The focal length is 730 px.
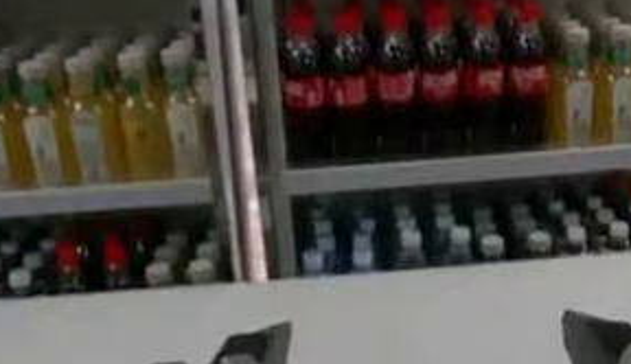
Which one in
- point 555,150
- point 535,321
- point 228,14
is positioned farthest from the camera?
point 555,150

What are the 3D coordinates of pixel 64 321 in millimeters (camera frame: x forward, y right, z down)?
(596, -193, 108)

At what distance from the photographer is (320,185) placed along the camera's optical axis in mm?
1143

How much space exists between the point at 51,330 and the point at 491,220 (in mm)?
891

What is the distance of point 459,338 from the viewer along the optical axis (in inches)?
20.25

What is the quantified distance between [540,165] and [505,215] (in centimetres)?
21.1

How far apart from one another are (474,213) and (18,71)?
0.78 metres

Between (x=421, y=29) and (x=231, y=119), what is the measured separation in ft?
1.13

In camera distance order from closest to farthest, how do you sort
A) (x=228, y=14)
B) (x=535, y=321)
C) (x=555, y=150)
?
(x=535, y=321)
(x=228, y=14)
(x=555, y=150)

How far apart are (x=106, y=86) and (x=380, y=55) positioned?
431 mm

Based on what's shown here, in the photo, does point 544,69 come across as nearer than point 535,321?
No

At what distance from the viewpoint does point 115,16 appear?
1.44 meters

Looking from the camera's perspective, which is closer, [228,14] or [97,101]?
[228,14]

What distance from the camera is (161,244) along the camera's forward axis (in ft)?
4.34

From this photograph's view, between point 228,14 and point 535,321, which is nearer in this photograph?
point 535,321

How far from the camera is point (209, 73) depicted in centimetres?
101.0

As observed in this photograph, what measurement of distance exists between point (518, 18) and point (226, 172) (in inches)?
19.85

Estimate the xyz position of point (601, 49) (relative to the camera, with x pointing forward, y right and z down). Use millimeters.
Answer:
(1114, 457, -213)

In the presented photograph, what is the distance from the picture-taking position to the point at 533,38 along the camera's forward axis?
109.6cm

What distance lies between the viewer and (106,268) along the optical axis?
1.24m

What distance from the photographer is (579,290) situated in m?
0.56

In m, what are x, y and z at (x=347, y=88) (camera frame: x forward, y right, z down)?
(1.132, 0.052, -0.144)

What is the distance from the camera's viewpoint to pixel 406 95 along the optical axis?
1132 mm
